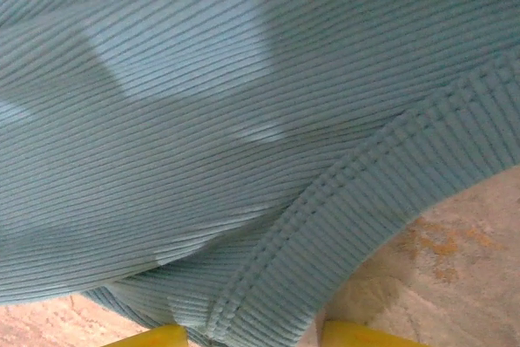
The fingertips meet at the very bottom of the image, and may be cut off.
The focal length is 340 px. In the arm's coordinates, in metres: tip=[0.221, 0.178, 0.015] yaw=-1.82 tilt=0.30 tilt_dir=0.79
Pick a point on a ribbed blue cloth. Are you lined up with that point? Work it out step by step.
Ribbed blue cloth: at (194, 165)
Going straight down, the gripper lands at: (256, 338)
Error right in the picture ≈ -0.014 m
Error up in the picture ≈ 0.048 m
Picture right, in the arm's axes = (cos(yaw), sin(yaw)) = (cos(-1.82), sin(-1.82)) = (-0.247, -0.969)
Picture up, in the arm's axes = (-sin(yaw), cos(yaw)) = (0.969, -0.247)
Move = error right × picture right + error up × picture up = -0.014 × (-0.247, -0.969) + 0.048 × (0.969, -0.247) = (0.050, 0.002) m
Goal = tip + move = (0.221, 0.178) + (0.050, 0.002) = (0.271, 0.180) m
Length of the move = √(0.050² + 0.002²) = 0.050 m
Lined up (within 0.02 m)? 0.050 ≥ 0.02, so no
